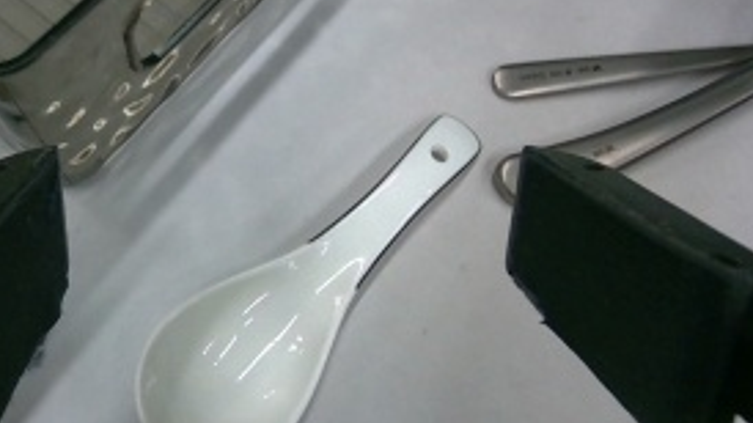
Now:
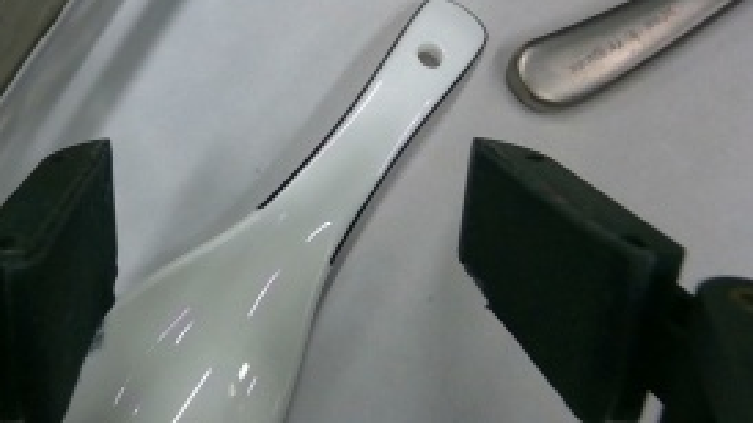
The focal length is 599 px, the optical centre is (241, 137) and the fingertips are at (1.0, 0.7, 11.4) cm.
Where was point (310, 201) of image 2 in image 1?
[347, 241]
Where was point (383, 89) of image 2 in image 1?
[405, 171]
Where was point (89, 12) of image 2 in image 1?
[197, 89]
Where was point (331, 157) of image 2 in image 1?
[364, 213]
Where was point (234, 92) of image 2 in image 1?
[296, 160]
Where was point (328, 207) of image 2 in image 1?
[360, 247]
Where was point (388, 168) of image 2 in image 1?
[402, 229]
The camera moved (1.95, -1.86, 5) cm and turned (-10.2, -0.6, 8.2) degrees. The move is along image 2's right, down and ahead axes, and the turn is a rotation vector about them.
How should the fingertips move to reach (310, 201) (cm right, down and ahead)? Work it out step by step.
In image 1: (347, 241)
Lens distortion: small
Without the rotation = (347, 241) rotated by (10.2, 0.6, -8.2) degrees = (358, 117)
Parallax in y = 117 - 201 = -84 px
Pixels from centre = 117 - 137 = -20 px
Depth = (focal length * move down - pixels from centre * move ahead) / parallax = (599 * (-1.86) - (-20) * 5) / (-84) = (-1114.14 - (-100)) / (-84) = -1014.14 / (-84) = 12.1 cm
Right of the camera = (x - centre x) * depth / focal length = (310 - 241) * 12.1 / 599 = 1.4 cm
Down from the camera = (y - centre y) * depth / focal length = (201 - 137) * 12.1 / 599 = 1.3 cm
From the fingertips = (right, down, depth) - fingertips = (1.4, 1.3, 12.1) - (1.0, 0.7, 11.4) = (0.4, 0.6, 0.7) cm
Would the fingertips close on that exact spot? yes
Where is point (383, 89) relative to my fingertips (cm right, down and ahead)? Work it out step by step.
In image 1: (405, 171)
Lens distortion: small
Without the rotation = (405, 171) rotated by (10.2, 0.6, -8.2) degrees = (409, 40)
Parallax in y = 40 - 89 = -49 px
Pixels from centre = 40 - 137 = -97 px
Depth = (focal length * move down - pixels from centre * move ahead) / parallax = (599 * (-1.86) - (-97) * 5) / (-49) = (-1114.14 - (-485)) / (-49) = -629.14 / (-49) = 12.8 cm
Right of the camera = (x - centre x) * depth / focal length = (383 - 241) * 12.8 / 599 = 3.0 cm
Down from the camera = (y - centre y) * depth / focal length = (89 - 137) * 12.8 / 599 = -1.0 cm
From the fingertips = (right, down, depth) - fingertips = (3.0, -1.0, 12.8) - (1.0, 0.7, 11.4) = (2.0, -1.7, 1.4) cm
Would the fingertips close on that exact spot? no
